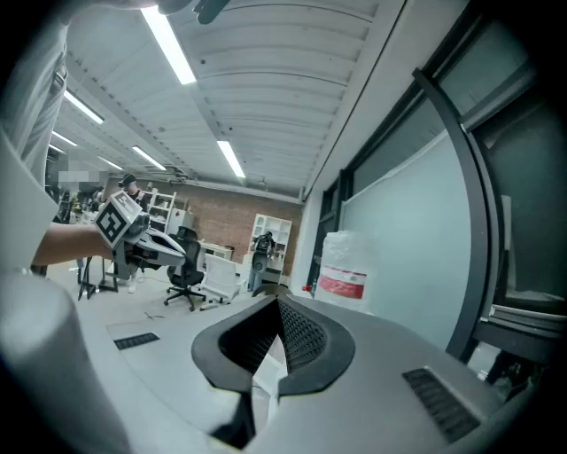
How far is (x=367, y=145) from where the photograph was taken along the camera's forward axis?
1.344 metres

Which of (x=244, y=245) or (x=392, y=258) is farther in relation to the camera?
(x=244, y=245)

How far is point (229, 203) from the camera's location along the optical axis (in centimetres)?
409.7

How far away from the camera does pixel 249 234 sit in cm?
398.9

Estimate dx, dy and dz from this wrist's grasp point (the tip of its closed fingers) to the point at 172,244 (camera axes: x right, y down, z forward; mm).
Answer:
(-233, -17, 136)

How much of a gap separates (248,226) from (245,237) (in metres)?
0.334

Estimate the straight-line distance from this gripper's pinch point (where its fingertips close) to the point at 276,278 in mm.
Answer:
3608

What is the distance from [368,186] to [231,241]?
3758 mm

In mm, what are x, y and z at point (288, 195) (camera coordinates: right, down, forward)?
(175, -984, 4039)

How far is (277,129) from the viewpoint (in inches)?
70.19

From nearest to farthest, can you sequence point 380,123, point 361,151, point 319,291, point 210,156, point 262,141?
1. point 319,291
2. point 380,123
3. point 361,151
4. point 262,141
5. point 210,156

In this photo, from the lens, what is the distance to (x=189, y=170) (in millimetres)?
3524

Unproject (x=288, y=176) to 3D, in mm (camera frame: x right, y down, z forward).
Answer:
(140, -1265, 3160)

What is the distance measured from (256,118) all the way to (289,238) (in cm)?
307.9

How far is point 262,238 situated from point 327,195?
178.0 cm

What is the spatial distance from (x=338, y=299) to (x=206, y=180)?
4854 mm

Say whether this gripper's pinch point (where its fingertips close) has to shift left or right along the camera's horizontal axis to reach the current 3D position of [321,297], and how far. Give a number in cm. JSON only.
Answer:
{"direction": "right", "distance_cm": 17.2}

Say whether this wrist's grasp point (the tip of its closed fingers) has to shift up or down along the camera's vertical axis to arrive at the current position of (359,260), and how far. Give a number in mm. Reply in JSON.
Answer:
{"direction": "down", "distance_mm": 66}

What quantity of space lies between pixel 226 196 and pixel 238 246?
1.691 meters

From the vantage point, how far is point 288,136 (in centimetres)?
189.6

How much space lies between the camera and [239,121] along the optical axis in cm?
168.5

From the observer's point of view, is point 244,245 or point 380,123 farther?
point 244,245

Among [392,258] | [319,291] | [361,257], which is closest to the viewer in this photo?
[361,257]

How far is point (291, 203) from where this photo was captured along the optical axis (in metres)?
4.103

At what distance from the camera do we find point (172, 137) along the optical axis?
209.9 cm

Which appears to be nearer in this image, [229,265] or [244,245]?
[229,265]

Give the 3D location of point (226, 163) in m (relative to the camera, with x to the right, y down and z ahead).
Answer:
(-1.414, -1.609, 3.041)
